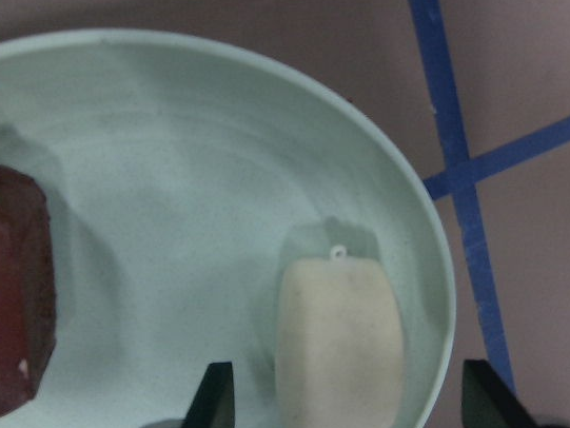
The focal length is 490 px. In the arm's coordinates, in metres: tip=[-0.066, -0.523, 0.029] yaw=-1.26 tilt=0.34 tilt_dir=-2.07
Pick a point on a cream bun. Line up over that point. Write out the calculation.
Cream bun: at (338, 351)
Spot straight below the gripper: (346, 382)
Offset right in the picture ≈ -0.005 m
Offset up in the picture ≈ 0.017 m
Picture right, in the arm's axes = (cos(yaw), sin(yaw)) = (cos(-1.26), sin(-1.26)) = (0.306, -0.952)
Picture up, in the arm's axes = (-sin(yaw), cos(yaw)) = (0.952, 0.306)
Move = offset right * picture right + offset up * picture up = -0.005 * (0.306, -0.952) + 0.017 * (0.952, 0.306) = (0.015, 0.010) m
Goal = tip + move = (-0.066, -0.523) + (0.015, 0.010) = (-0.051, -0.513) m
Distance to move = sqrt(0.015^2 + 0.010^2) = 0.018 m
Already lined up (within 0.02 m)? 0.018 < 0.02, so yes
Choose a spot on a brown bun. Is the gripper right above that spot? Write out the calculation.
Brown bun: at (5, 291)
Spot straight below the gripper: (346, 382)
Offset right in the picture ≈ -0.089 m
Offset up in the picture ≈ 0.051 m
Picture right, in the arm's axes = (cos(yaw), sin(yaw)) = (cos(-1.26), sin(-1.26)) = (0.306, -0.952)
Picture up, in the arm's axes = (-sin(yaw), cos(yaw)) = (0.952, 0.306)
Move = offset right * picture right + offset up * picture up = -0.089 * (0.306, -0.952) + 0.051 * (0.952, 0.306) = (0.021, 0.100) m
Goal = tip + move = (-0.066, -0.523) + (0.021, 0.100) = (-0.045, -0.423) m
Distance to move = sqrt(0.021^2 + 0.100^2) = 0.102 m
Lined up (within 0.02 m)? 0.102 >= 0.02, so no
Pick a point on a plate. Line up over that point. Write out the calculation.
Plate: at (179, 141)
Spot straight below the gripper: (346, 382)
Offset right in the picture ≈ -0.045 m
Offset up in the picture ≈ 0.078 m
Picture right, in the arm's axes = (cos(yaw), sin(yaw)) = (cos(-1.26), sin(-1.26)) = (0.306, -0.952)
Picture up, in the arm's axes = (-sin(yaw), cos(yaw)) = (0.952, 0.306)
Move = offset right * picture right + offset up * picture up = -0.045 * (0.306, -0.952) + 0.078 * (0.952, 0.306) = (0.060, 0.067) m
Goal = tip + move = (-0.066, -0.523) + (0.060, 0.067) = (-0.006, -0.456) m
Distance to move = sqrt(0.060^2 + 0.067^2) = 0.090 m
Already lined up (within 0.02 m)? 0.090 >= 0.02, so no
